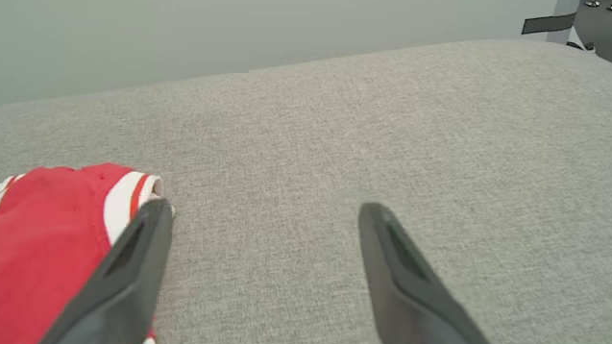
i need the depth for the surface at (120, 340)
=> The depth is 3.0 inches.
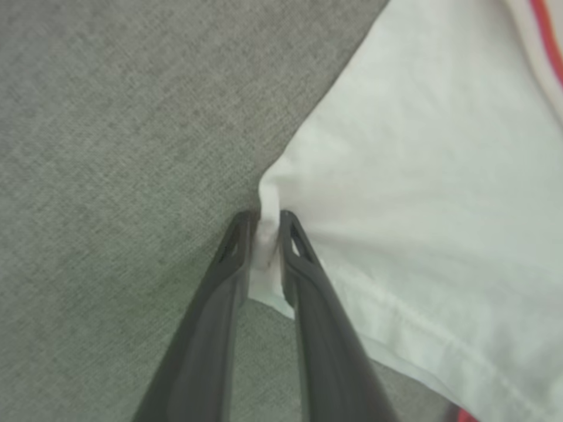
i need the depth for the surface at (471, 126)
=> The depth is 3.8 inches.
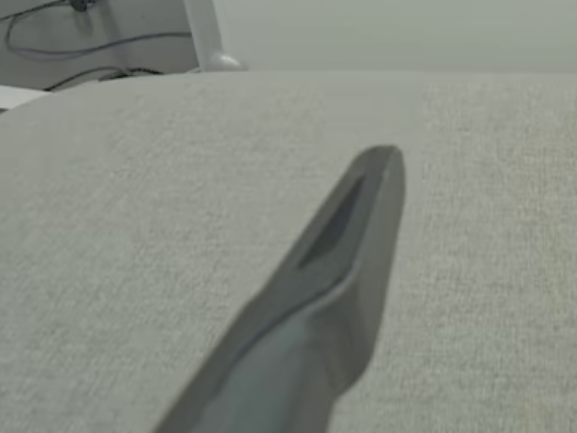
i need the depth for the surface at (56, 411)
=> The depth is 11.2 inches.
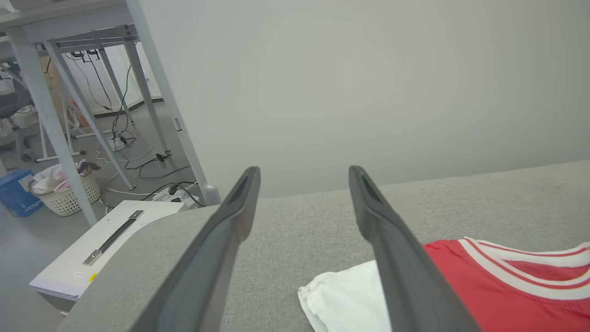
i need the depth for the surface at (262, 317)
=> The depth is 8.8 inches.
